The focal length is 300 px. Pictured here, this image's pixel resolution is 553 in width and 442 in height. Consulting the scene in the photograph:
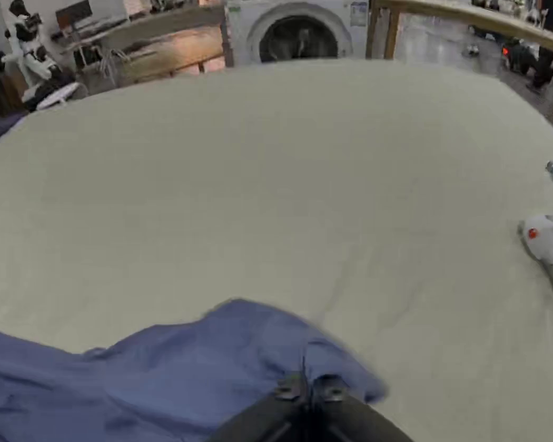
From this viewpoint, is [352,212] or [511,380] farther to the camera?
[352,212]

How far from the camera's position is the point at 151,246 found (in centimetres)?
34.4

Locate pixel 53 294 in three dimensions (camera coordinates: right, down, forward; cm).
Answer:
(-28.7, 8.6, 30.9)

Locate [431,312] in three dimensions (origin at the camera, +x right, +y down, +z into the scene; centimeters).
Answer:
(14.4, 8.5, 24.4)

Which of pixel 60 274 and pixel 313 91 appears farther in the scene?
pixel 313 91

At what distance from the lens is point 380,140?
1.488ft

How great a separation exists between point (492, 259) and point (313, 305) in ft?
0.693

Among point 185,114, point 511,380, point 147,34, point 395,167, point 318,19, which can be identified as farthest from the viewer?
point 147,34

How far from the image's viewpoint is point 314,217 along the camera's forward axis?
13.67 inches

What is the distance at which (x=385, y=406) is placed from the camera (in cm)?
19.5

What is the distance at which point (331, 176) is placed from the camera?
15.65 inches

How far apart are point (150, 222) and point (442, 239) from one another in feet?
1.177

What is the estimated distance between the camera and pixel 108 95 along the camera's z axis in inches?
33.23

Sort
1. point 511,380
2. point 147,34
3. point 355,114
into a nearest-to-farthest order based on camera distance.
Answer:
point 511,380 → point 355,114 → point 147,34

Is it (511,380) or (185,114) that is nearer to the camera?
(511,380)

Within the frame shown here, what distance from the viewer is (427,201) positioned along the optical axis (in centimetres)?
34.7

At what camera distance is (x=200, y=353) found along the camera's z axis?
232 millimetres

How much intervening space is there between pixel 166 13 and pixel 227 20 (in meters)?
0.359

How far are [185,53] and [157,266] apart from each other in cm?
170.0

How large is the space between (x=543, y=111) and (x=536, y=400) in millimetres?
3021

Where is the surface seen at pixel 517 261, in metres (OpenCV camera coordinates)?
(0.275, 0.042, 0.266)

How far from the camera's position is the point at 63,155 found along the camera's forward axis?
1.867ft

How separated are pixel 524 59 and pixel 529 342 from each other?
3.999m
